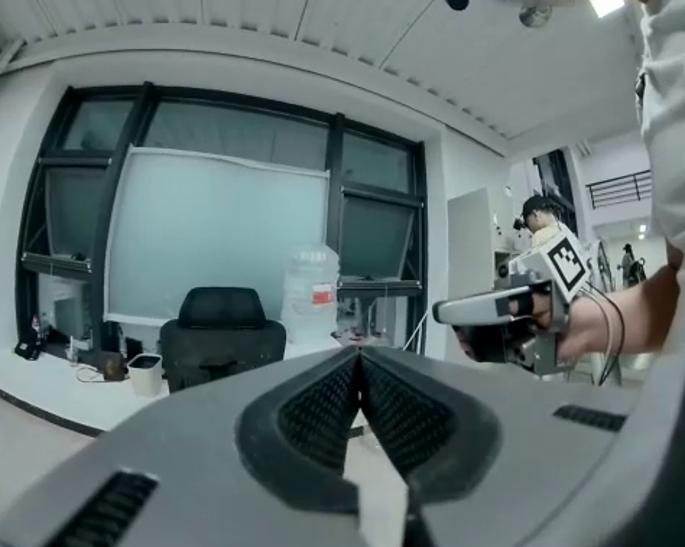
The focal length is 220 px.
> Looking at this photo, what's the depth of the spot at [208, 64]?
Roughly 39.6 inches from the viewpoint.
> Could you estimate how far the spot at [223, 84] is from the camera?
The camera is 48.1 inches from the spot at [223, 84].
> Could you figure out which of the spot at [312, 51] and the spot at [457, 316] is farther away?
The spot at [312, 51], it's more distant.
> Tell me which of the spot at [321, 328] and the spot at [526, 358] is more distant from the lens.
The spot at [321, 328] is further.
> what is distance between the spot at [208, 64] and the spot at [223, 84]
I get 8.6 inches.
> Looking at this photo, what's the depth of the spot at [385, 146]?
About 77.1 inches.
